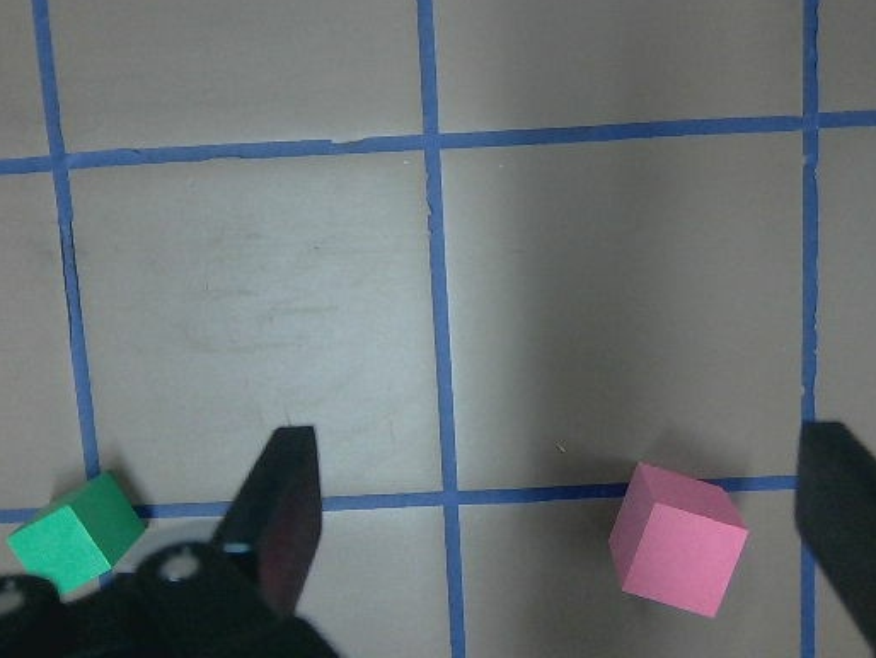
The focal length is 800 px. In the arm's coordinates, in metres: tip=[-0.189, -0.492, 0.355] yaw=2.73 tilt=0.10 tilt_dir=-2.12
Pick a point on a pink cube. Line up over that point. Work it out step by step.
Pink cube: at (680, 534)
Going straight down, the gripper lands at: (522, 248)
Gap right in the picture ~ 0.089 m
Gap up in the picture ~ -0.165 m
Picture right, in the arm's axes = (cos(yaw), sin(yaw)) = (cos(2.73), sin(2.73)) = (-0.916, 0.400)
Picture up, in the arm's axes = (-sin(yaw), cos(yaw)) = (-0.400, -0.916)
Move = gap right * picture right + gap up * picture up = 0.089 * (-0.916, 0.400) + (-0.165) * (-0.400, -0.916) = (-0.016, 0.187) m
Goal = tip + move = (-0.189, -0.492) + (-0.016, 0.187) = (-0.205, -0.305) m
Distance to move = sqrt((-0.016)**2 + 0.187**2) = 0.188 m
Already lined up (within 0.02 m)? 0.188 >= 0.02, so no
